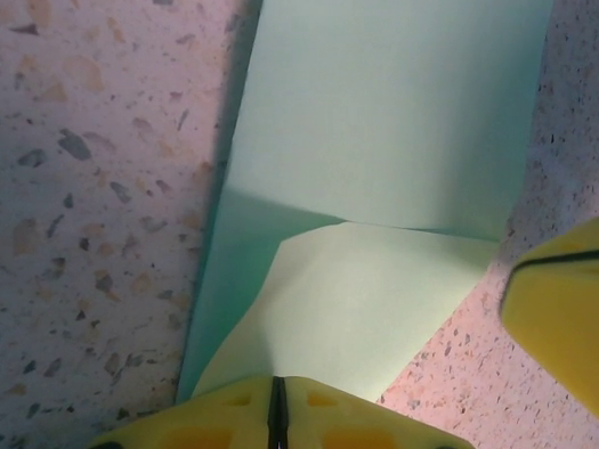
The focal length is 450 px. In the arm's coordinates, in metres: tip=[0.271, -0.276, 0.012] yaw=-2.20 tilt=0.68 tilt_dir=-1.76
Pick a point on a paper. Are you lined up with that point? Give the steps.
Paper: at (398, 109)
Spot straight below the gripper: (272, 392)
Gap right in the picture ≈ 0.034 m
Gap up in the picture ≈ 0.059 m
Picture right, in the arm's axes = (cos(yaw), sin(yaw)) = (cos(-2.20), sin(-2.20)) = (-0.589, -0.808)
Picture up, in the arm's axes = (-sin(yaw), cos(yaw)) = (0.808, -0.589)
Move = gap right × picture right + gap up × picture up = 0.034 × (-0.589, -0.808) + 0.059 × (0.808, -0.589) = (0.028, -0.062) m
Goal = tip + move = (0.271, -0.276) + (0.028, -0.062) = (0.299, -0.338) m
Length of the move = √(0.028² + (-0.062)²) = 0.068 m
Lined up (within 0.02 m)? 0.068 ≥ 0.02, so no
